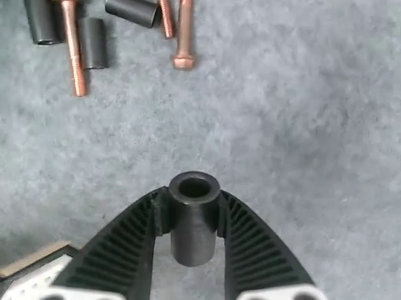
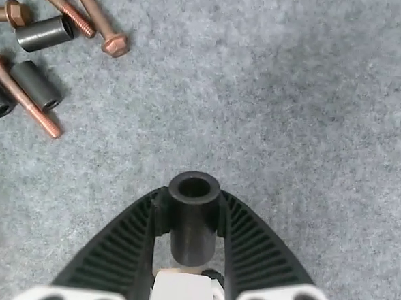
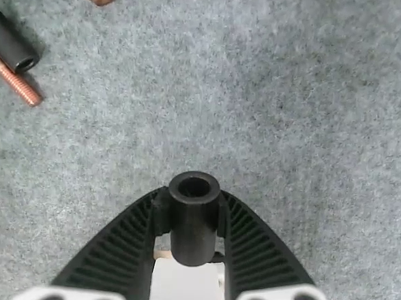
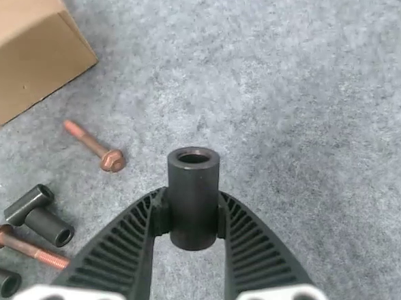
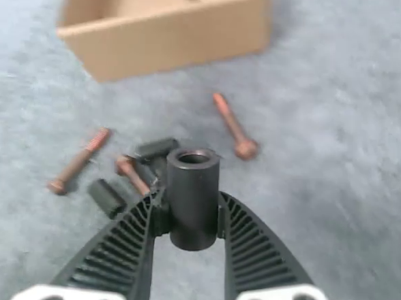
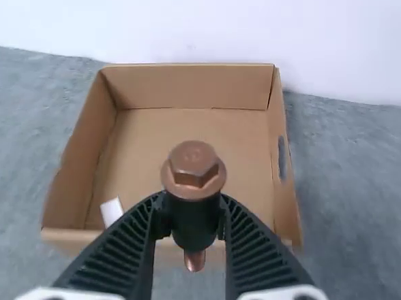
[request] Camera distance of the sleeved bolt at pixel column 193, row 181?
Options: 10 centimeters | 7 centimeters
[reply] 10 centimeters
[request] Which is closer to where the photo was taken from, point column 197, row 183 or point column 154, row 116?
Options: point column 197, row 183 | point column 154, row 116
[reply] point column 197, row 183
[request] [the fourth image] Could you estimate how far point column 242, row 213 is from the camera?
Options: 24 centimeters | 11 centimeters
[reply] 11 centimeters
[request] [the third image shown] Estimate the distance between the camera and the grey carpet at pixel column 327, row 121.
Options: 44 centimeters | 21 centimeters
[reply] 21 centimeters
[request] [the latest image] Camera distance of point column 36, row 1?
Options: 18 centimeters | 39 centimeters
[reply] 39 centimeters
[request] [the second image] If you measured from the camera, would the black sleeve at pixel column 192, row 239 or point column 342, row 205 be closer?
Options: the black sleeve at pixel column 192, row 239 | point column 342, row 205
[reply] the black sleeve at pixel column 192, row 239
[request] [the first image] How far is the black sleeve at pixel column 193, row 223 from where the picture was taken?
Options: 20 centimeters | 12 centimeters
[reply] 12 centimeters
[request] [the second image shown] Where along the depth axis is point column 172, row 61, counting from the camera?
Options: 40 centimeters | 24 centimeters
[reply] 24 centimeters
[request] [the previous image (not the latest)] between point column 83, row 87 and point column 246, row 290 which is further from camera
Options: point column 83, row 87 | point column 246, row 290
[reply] point column 83, row 87
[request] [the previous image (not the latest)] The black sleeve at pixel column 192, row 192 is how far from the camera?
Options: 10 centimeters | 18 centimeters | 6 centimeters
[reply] 10 centimeters
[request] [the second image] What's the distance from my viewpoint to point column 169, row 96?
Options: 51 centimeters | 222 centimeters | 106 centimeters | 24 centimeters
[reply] 24 centimeters
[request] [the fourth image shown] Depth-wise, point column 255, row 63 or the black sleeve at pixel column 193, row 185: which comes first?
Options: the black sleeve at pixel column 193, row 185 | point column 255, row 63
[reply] the black sleeve at pixel column 193, row 185
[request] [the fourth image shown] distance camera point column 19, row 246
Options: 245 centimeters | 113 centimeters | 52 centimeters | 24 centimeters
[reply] 24 centimeters
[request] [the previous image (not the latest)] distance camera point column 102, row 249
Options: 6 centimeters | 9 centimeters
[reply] 9 centimeters
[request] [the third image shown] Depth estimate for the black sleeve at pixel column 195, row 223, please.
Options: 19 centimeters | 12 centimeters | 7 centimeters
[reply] 12 centimeters
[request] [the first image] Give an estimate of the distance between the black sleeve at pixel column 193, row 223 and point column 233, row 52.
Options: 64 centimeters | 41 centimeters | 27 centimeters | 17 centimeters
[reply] 17 centimeters
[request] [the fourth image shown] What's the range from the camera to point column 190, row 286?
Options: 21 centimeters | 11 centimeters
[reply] 21 centimeters
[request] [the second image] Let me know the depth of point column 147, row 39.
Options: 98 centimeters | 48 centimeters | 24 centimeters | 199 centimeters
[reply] 24 centimeters
